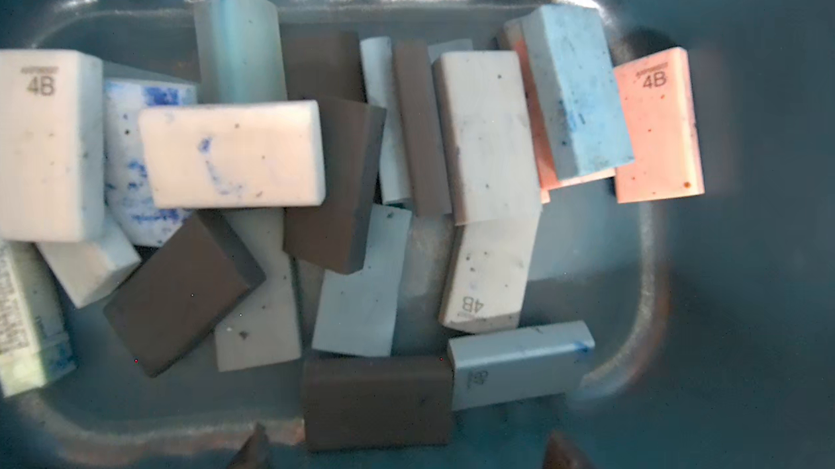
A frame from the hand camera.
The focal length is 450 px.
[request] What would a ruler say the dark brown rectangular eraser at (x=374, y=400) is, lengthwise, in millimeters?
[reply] 44mm
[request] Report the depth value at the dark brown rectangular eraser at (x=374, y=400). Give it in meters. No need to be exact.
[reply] 0.13m
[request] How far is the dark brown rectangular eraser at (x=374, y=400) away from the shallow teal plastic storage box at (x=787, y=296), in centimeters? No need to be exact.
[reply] 12cm
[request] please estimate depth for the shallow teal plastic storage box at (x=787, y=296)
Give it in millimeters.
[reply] 120mm
